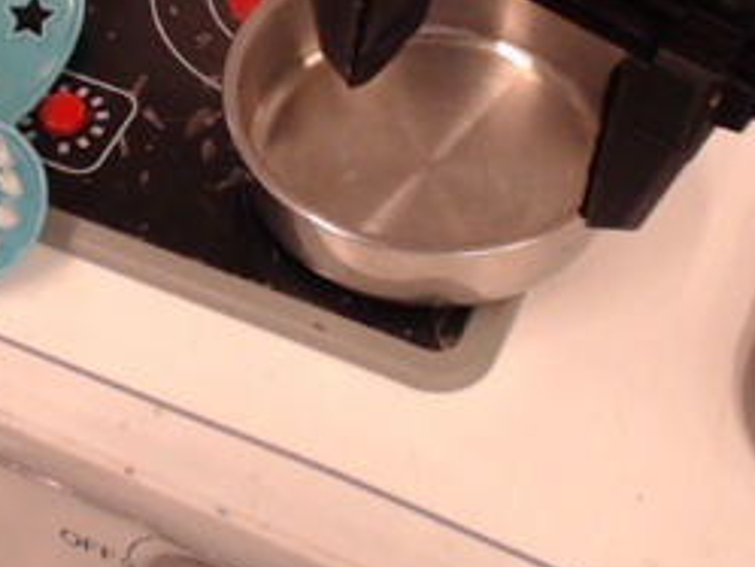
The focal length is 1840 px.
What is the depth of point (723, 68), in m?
0.288
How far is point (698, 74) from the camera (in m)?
0.288
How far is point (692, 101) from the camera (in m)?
0.290
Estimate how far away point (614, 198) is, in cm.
31.8
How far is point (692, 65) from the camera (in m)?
0.289
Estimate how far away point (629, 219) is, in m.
0.321
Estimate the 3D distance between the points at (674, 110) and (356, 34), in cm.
6.6
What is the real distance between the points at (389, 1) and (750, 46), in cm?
7.2
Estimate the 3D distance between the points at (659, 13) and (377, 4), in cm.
5.7
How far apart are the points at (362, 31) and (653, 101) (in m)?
0.062
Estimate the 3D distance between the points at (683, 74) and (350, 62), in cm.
7.4
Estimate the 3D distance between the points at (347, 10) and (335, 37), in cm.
1.0
